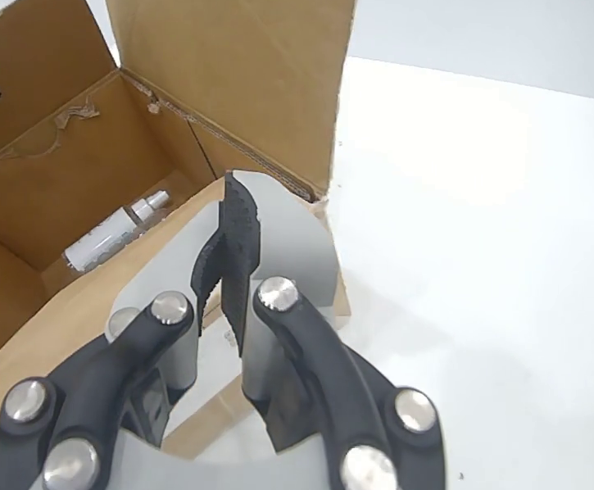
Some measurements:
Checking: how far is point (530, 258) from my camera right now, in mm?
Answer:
about 352 mm
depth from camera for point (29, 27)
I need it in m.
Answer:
about 0.283 m
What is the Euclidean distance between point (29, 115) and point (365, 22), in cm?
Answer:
about 167.7 cm
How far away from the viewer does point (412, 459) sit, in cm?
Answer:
about 6.9 cm
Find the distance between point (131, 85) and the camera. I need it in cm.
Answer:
about 35.7 cm
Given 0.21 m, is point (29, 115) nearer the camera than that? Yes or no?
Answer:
no
